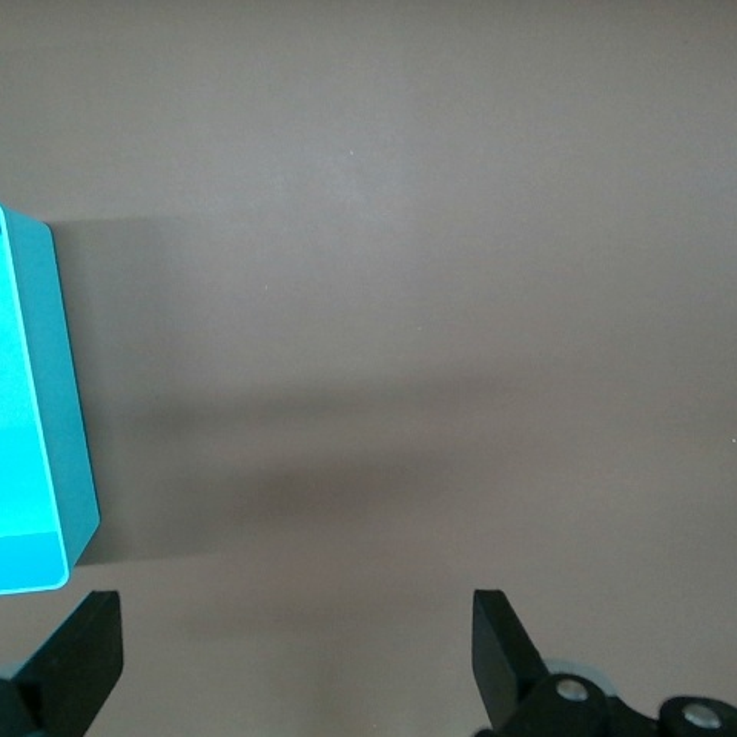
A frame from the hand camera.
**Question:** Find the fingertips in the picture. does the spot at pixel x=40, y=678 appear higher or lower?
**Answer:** lower

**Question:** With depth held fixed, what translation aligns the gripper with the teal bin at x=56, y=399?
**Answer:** left: 9.2 inches / up: 0.4 inches

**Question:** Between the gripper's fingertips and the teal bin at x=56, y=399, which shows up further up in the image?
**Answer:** the teal bin at x=56, y=399

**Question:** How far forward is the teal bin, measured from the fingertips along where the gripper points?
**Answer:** 13.8 inches

